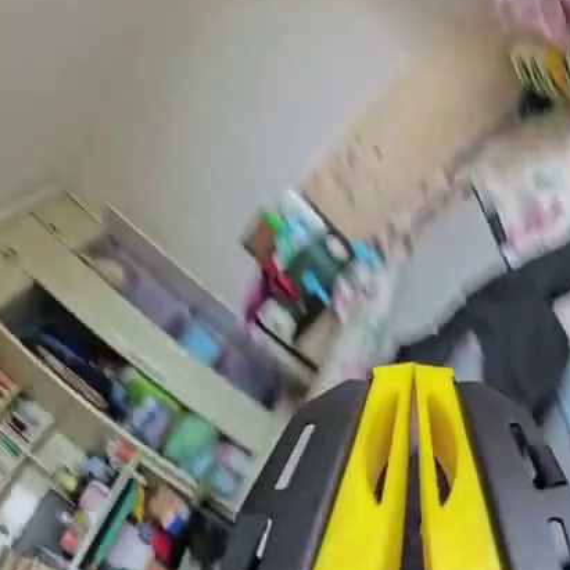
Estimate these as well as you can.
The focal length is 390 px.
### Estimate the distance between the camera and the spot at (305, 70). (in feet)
About 10.7 feet.

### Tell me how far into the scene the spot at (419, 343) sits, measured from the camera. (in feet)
Maybe 3.8 feet.

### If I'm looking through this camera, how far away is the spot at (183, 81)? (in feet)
The depth is 12.2 feet.

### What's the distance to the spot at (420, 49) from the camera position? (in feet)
Roughly 9.2 feet from the viewpoint.

